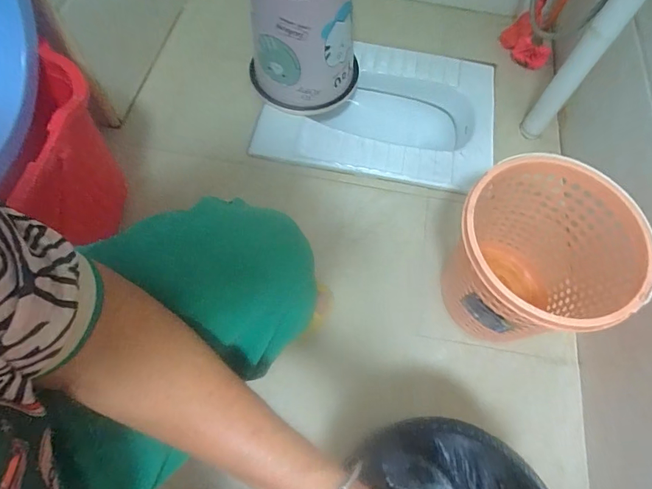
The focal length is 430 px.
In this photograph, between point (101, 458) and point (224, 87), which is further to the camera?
point (224, 87)

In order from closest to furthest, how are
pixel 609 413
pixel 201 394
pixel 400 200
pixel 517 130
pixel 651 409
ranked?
pixel 201 394
pixel 651 409
pixel 609 413
pixel 400 200
pixel 517 130

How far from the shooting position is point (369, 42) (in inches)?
45.09

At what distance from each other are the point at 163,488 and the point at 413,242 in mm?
602

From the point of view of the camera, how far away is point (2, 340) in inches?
8.89

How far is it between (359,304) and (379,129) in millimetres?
606

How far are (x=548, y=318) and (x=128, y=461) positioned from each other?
1.600ft

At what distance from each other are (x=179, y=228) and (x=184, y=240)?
0.014m

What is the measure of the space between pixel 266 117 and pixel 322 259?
1.306 feet

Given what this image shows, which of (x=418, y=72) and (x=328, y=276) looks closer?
(x=328, y=276)

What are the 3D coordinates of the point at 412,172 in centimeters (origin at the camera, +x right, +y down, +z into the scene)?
(19.4, -16.2, 95.0)

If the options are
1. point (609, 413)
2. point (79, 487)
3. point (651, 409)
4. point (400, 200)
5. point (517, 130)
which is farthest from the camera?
point (517, 130)

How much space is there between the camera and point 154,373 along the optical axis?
292mm

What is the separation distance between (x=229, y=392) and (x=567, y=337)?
75.6cm

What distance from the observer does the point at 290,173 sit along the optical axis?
37.77 inches

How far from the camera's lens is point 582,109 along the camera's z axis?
36.30 inches

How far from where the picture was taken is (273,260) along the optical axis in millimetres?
339

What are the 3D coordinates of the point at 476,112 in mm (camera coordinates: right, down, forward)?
(397, -348, 1101)

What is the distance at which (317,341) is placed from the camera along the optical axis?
0.759m

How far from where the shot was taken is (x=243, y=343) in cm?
35.7

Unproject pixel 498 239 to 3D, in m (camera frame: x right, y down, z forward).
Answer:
(0.339, -0.011, 0.834)

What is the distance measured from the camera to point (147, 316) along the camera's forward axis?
30.0 cm

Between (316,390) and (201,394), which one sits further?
(316,390)
